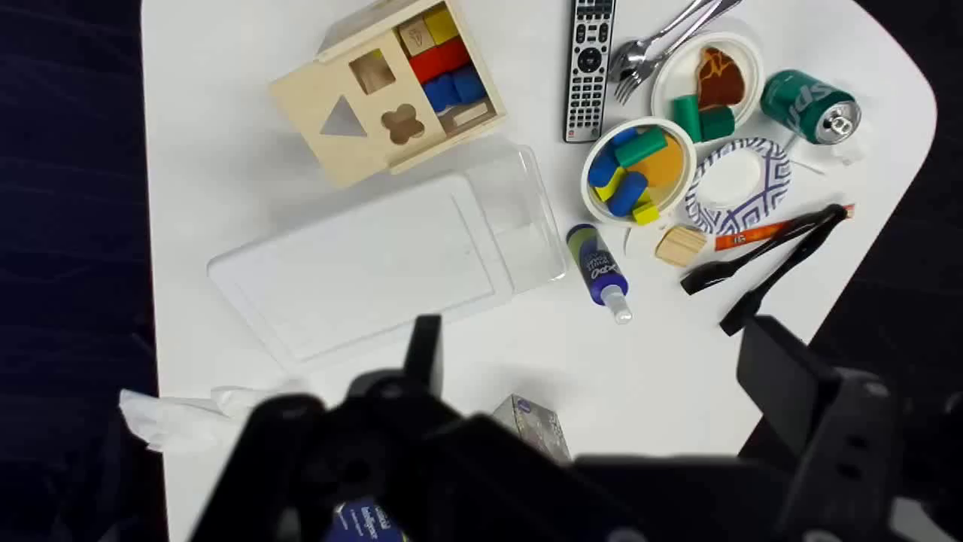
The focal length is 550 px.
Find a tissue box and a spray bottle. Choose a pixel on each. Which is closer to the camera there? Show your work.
Tissue box: at (530, 425), depth ≈ 95.9 cm
Spray bottle: at (593, 264), depth ≈ 74.4 cm
Comparison: 74.4 < 95.9
Answer: spray bottle
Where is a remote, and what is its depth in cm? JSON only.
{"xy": [588, 72], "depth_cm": 67.6}
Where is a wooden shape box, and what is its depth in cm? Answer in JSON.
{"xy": [407, 98], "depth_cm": 55.2}
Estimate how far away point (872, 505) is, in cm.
7.6
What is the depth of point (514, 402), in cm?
98.8
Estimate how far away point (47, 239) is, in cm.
159.0
